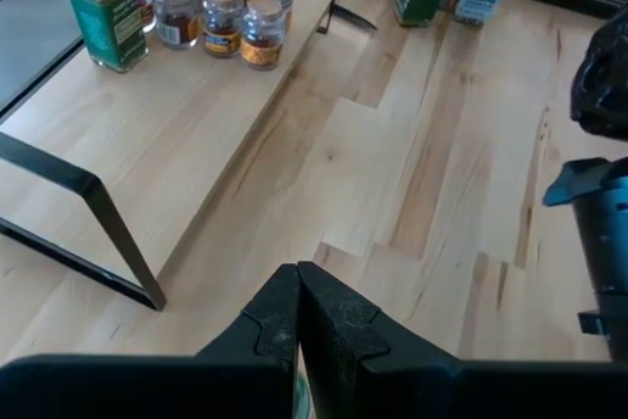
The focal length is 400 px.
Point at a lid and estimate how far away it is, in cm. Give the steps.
Position in the image: (265, 7)
Opposite edges: (248, 7), (280, 7)
Apparent size = 280 - 248 = 32 px
True size ≈ 2.9 cm
Depth = focal length × true size / apparent size = 400 × 2.9 / 32 = 36.2 cm
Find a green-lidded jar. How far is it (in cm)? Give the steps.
Position in the image: (105, 21)
Opposite edges: (82, 33), (140, 21)
Apparent size = √((140 - 82)² + (33 - 21)²) = 59 px
True size ≈ 5.3 cm
Depth = focal length × true size / apparent size = 400 × 5.3 / 59 = 35.9 cm
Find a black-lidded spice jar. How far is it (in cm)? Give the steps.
Position in the image: (178, 29)
Opposite edges: (157, 19), (198, 19)
Apparent size = 198 - 157 = 41 px
True size ≈ 4.0 cm
Depth = focal length × true size / apparent size = 400 × 4.0 / 41 = 39.0 cm
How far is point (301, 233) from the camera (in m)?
0.353
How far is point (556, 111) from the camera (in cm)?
45.3
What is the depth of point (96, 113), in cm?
35.1
